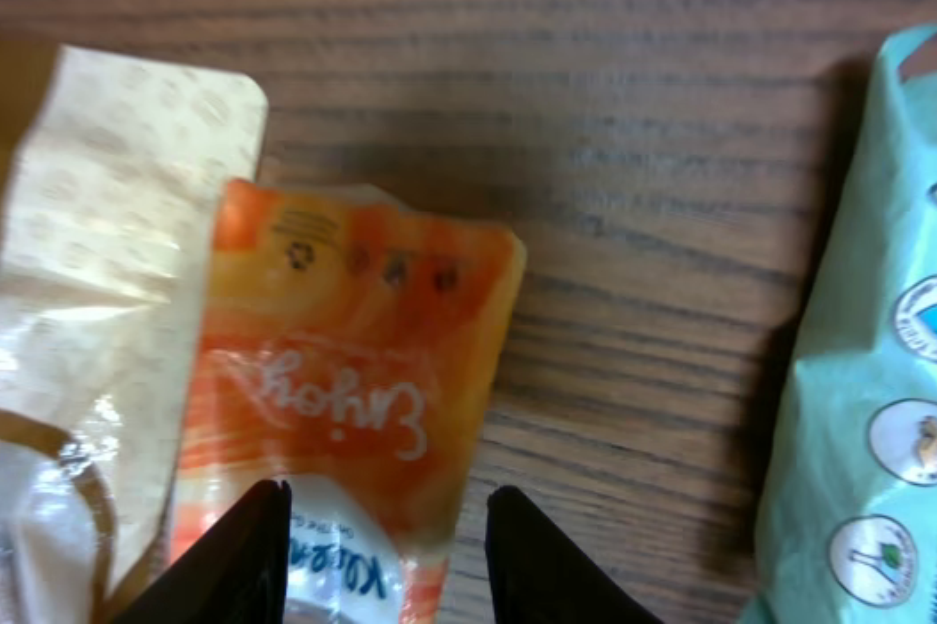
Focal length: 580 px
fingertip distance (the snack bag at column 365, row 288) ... 4 centimeters.
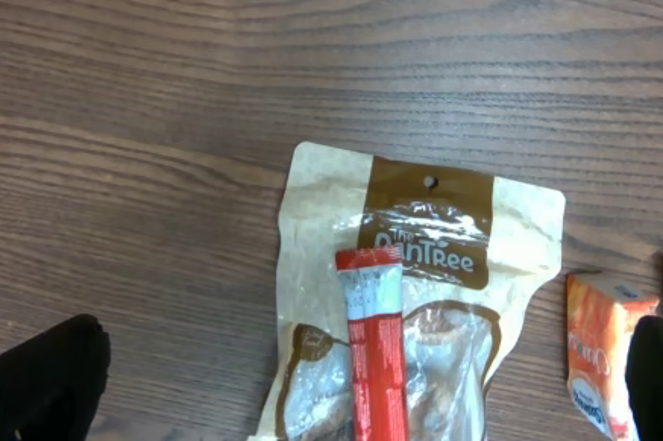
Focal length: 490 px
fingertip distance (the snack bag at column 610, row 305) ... 19 centimeters.
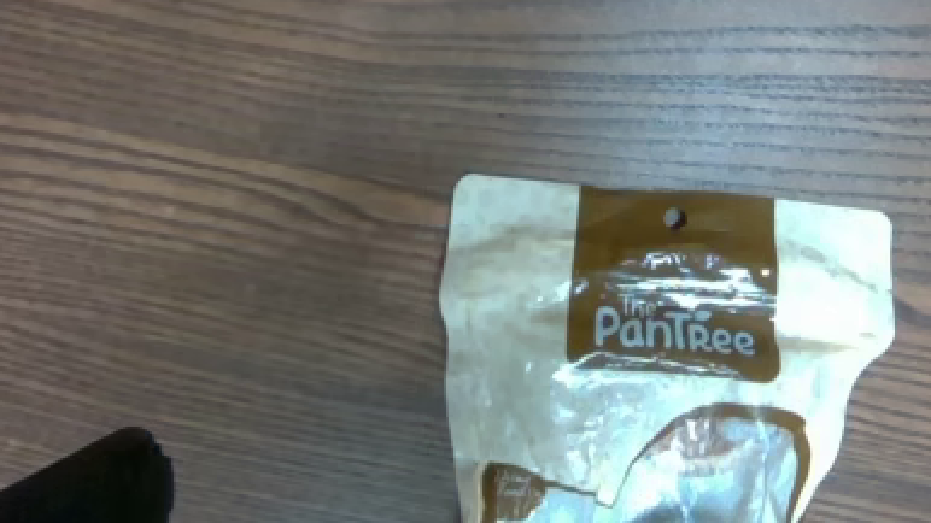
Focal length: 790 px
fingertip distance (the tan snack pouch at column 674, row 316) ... 17 centimeters.
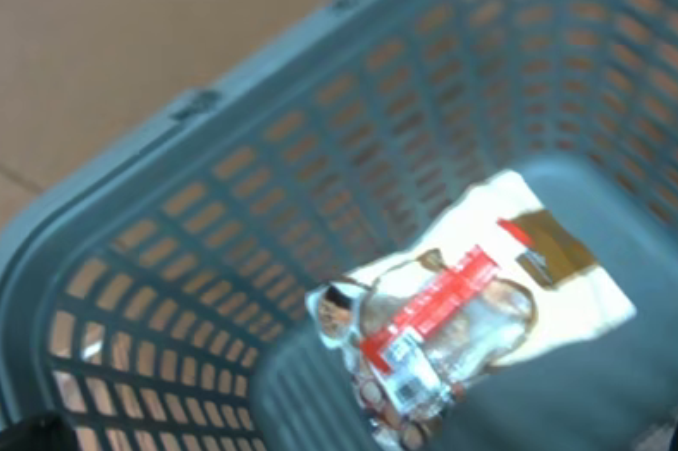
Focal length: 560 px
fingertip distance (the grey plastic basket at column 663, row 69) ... 34 centimeters.
